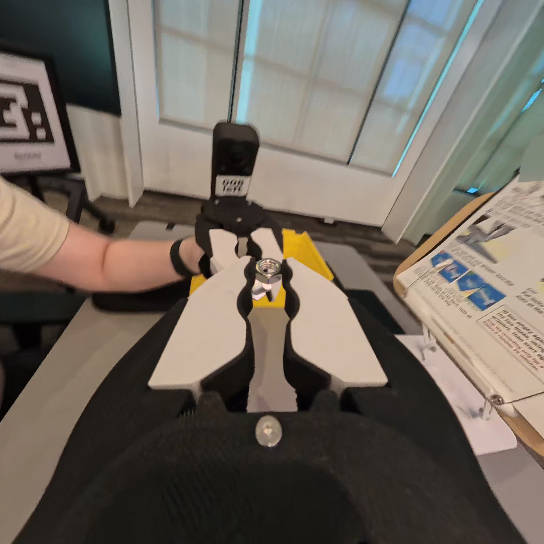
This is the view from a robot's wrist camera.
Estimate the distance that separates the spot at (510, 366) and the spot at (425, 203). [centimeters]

Approx. 351.8 centimeters.

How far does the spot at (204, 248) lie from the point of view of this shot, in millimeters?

Approx. 215 millimeters.

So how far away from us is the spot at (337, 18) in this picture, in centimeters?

Approx. 216.2 centimeters.

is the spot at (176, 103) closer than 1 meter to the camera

No.

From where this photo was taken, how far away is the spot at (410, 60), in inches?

Approx. 96.6 inches.

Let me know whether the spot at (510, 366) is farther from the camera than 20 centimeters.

Yes.

